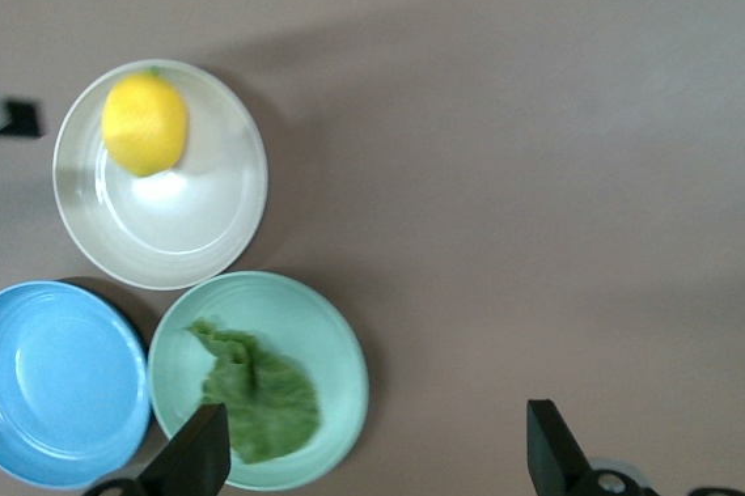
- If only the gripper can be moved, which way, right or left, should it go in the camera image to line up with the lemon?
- left
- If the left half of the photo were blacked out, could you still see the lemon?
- no
